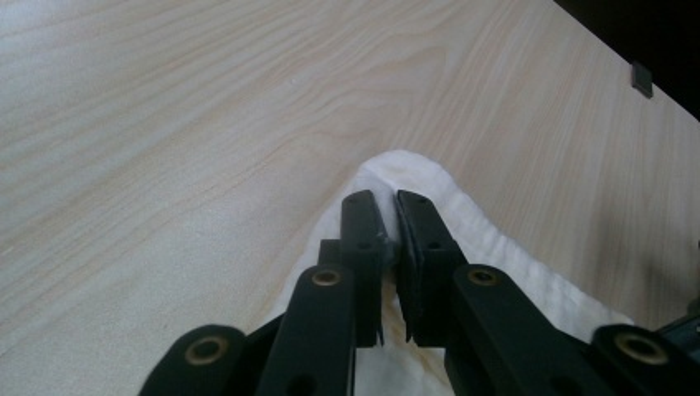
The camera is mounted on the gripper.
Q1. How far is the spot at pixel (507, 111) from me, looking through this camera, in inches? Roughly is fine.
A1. Looks like 9in.

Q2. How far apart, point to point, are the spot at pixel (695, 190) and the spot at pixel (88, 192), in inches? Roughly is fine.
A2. Somewhere around 15in.

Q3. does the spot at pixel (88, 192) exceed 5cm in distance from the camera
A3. Yes.

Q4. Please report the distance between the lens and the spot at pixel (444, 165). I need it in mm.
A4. Roughly 183mm from the viewpoint.

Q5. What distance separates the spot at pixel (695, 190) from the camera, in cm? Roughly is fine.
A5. Estimated at 27cm.

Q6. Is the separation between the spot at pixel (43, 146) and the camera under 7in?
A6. Yes.

